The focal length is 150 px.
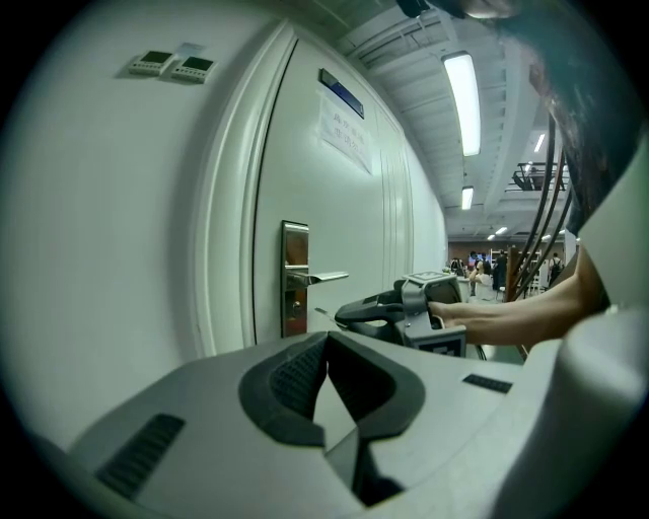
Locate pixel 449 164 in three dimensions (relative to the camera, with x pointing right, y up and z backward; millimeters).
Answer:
(1928, 1474, -1762)

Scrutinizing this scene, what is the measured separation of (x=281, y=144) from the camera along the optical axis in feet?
1.041

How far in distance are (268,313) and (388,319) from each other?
0.245m

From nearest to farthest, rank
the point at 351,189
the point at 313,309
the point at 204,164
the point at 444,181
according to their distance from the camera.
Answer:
the point at 204,164 → the point at 313,309 → the point at 351,189 → the point at 444,181

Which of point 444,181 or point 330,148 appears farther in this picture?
point 444,181

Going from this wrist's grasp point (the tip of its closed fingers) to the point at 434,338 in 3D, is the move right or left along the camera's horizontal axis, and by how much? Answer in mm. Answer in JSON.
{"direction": "right", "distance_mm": 101}

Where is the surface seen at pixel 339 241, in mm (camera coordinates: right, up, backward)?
(42, 54, -470)

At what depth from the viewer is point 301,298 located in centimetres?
36.3

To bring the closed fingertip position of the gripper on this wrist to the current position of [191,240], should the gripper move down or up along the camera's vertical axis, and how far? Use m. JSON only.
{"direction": "up", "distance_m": 0.083}

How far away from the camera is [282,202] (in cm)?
33.1

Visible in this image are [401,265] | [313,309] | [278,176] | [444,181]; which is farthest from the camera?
[444,181]

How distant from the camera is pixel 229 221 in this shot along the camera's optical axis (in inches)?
9.72

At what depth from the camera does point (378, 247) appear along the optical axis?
646 millimetres

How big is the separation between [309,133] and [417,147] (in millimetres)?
1789

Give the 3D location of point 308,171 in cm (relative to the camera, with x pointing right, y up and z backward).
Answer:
(-4.5, 23.6, -37.8)

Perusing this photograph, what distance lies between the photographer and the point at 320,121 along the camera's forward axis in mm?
399

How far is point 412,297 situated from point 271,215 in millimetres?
303

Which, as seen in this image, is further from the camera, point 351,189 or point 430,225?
point 430,225

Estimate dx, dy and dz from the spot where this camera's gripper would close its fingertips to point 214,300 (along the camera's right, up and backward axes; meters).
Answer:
(-0.200, -0.018, -0.117)

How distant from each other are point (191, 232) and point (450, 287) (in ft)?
1.385

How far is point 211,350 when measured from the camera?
213mm

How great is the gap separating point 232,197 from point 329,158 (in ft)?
1.068

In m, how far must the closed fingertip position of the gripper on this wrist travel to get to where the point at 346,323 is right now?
0.134

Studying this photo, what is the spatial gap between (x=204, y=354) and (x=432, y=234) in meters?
2.097

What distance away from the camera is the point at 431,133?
1.338 metres

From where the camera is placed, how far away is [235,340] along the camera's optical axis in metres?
0.254

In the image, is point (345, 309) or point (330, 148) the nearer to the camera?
point (345, 309)
